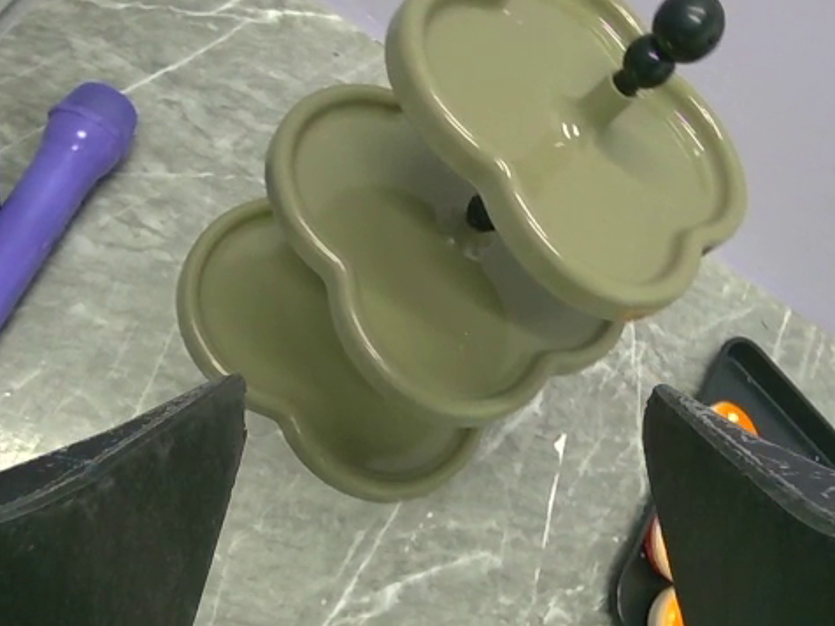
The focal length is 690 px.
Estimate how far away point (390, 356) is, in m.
0.347
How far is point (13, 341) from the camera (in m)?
0.407
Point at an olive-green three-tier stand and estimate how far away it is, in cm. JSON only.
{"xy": [462, 230], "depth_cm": 41.4}
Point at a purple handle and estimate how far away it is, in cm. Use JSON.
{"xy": [92, 125], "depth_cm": 42.9}
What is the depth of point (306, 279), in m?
0.505
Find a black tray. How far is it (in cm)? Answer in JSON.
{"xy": [742, 377], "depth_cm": 72.6}
